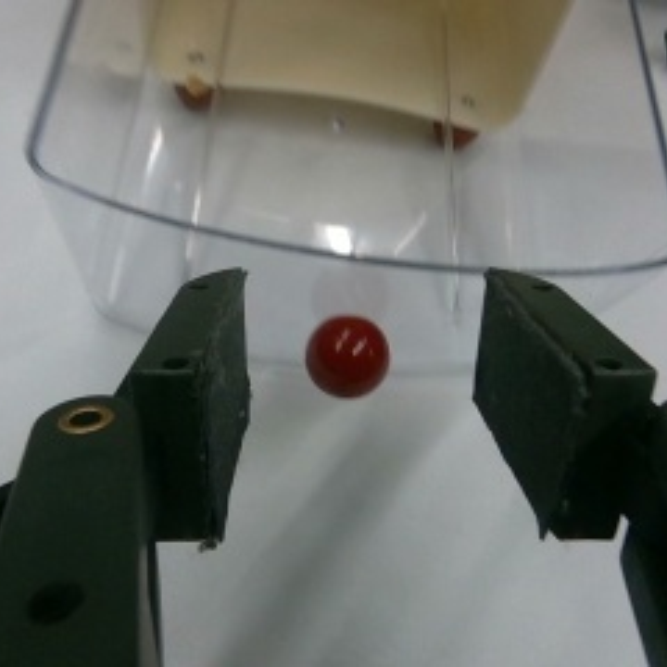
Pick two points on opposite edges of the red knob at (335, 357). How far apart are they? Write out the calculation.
True size: about 1.4 cm
Endpoints: (307, 357), (387, 357)
Size in pixels = 387 - 307 = 80 px
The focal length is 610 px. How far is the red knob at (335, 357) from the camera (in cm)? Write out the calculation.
Distance from the camera = focal length * true size / size in pixels = 610 * 1.4 / 80 = 10.7 cm
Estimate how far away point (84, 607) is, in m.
0.049
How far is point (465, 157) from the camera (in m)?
0.230
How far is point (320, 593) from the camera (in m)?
0.121
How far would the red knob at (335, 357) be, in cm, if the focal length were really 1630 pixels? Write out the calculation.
Distance from the camera = focal length * true size / size in pixels = 1630 * 1.4 / 80 = 28.5 cm
